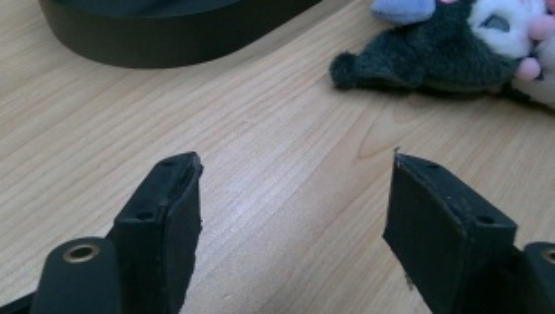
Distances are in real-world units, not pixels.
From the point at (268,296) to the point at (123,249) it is 0.078 m.
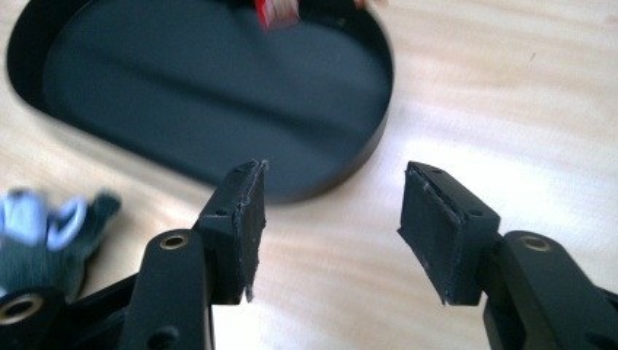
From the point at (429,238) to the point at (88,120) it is 0.263 m.
